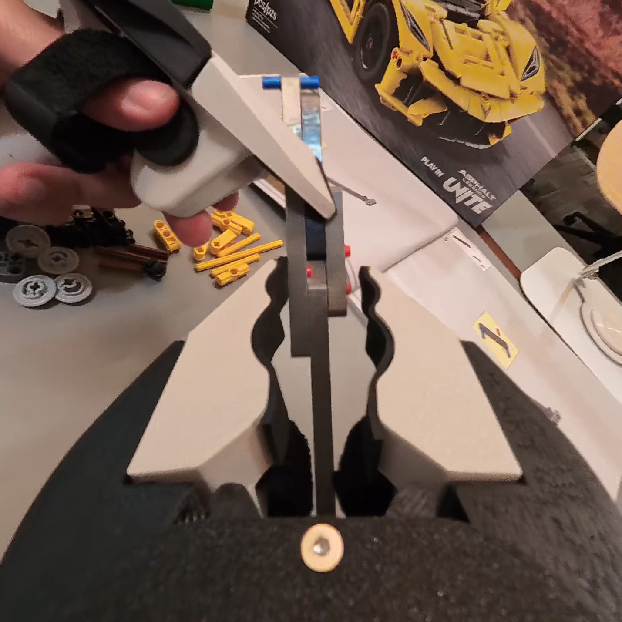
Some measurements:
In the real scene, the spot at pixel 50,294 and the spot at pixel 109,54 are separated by 13.3 centimetres, point to point.
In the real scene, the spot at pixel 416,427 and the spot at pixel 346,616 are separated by 3.5 centimetres, point to point.
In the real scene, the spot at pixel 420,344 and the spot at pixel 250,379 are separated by 4.4 centimetres, point to point.
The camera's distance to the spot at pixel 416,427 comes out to 7.0 centimetres.
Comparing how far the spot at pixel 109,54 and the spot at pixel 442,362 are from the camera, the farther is the spot at pixel 109,54.
